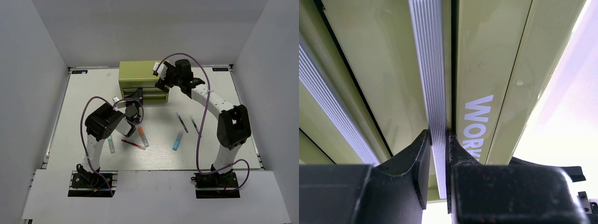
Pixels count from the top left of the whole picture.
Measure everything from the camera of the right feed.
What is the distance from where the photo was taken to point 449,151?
96 mm

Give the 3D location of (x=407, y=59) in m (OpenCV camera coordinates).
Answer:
(-0.021, -0.030, 0.103)

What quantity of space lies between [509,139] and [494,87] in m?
0.06

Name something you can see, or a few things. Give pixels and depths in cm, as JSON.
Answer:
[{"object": "pale handle strip", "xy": [432, 70], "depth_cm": 9.8}]

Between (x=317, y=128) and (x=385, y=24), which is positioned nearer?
(x=385, y=24)

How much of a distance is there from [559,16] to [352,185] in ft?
0.32

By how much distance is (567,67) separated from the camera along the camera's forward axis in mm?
495

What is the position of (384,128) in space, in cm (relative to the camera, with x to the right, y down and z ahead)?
(-5.0, 1.3, 15.2)

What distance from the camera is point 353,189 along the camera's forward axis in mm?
33

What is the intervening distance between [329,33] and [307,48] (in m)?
0.01

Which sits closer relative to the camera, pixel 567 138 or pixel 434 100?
pixel 434 100

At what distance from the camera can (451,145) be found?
0.348 feet

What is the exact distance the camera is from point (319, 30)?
87 millimetres

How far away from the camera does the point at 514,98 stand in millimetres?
116

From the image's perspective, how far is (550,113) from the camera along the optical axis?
61.1cm

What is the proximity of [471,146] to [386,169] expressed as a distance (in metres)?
0.10

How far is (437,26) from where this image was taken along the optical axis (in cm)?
8.2

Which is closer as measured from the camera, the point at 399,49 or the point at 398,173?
the point at 398,173
